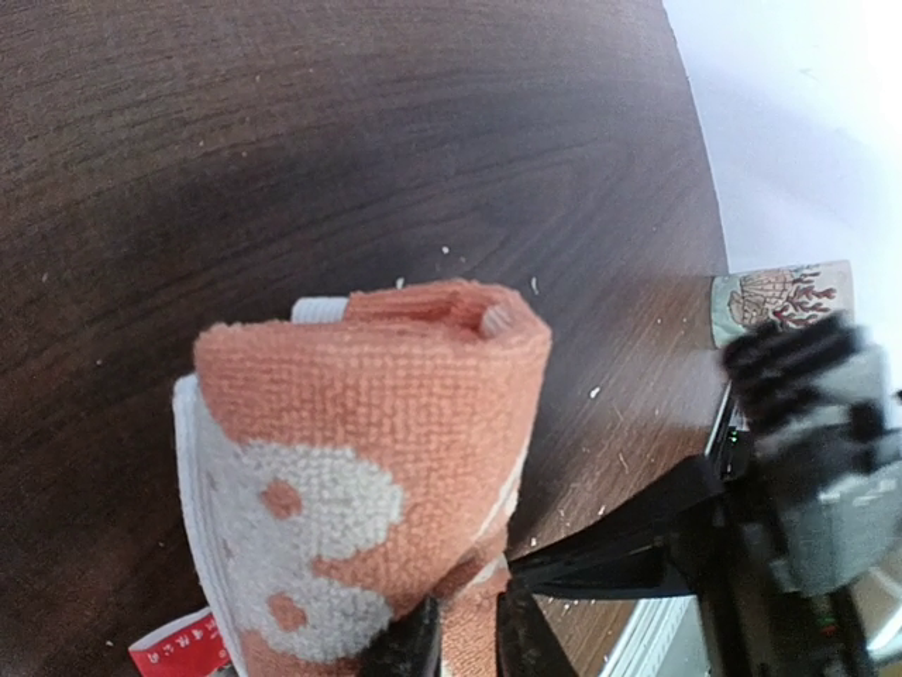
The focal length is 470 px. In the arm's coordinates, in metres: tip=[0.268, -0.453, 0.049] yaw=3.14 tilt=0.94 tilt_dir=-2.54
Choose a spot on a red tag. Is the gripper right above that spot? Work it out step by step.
Red tag: pixel (186, 648)
Where the gripper would land: (467, 599)
Offset right in the picture ≈ -0.052 m
Offset up in the picture ≈ -0.010 m
Picture right, in the arm's axes = (cos(yaw), sin(yaw)) = (cos(3.14), sin(3.14)) = (-1.000, 0.002)
Picture up, in the arm's axes = (-sin(yaw), cos(yaw)) = (-0.002, -1.000)
Move = offset right * picture right + offset up * picture up = -0.052 * (-1.000, 0.002) + (-0.010) * (-0.002, -1.000) = (0.052, 0.010) m
New position = tip + move = (0.268, -0.453) + (0.052, 0.010) = (0.320, -0.443) m
Distance to move = sqrt(0.052^2 + 0.010^2) = 0.053 m
Lined up (within 0.02 m)? 0.053 >= 0.02, so no
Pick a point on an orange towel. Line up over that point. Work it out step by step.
Orange towel: pixel (353, 447)
Where the gripper would land: (467, 599)
Offset right in the picture ≈ -0.039 m
Offset up in the picture ≈ 0.040 m
Picture right, in the arm's axes = (cos(yaw), sin(yaw)) = (cos(3.14), sin(3.14)) = (-1.000, 0.002)
Picture up, in the arm's axes = (-sin(yaw), cos(yaw)) = (-0.002, -1.000)
Move = offset right * picture right + offset up * picture up = -0.039 * (-1.000, 0.002) + 0.040 * (-0.002, -1.000) = (0.039, -0.040) m
New position = tip + move = (0.268, -0.453) + (0.039, -0.040) = (0.307, -0.493) m
Distance to move = sqrt(0.039^2 + (-0.040)^2) = 0.056 m
Lined up before the move (within 0.02 m)? 0.056 >= 0.02, so no
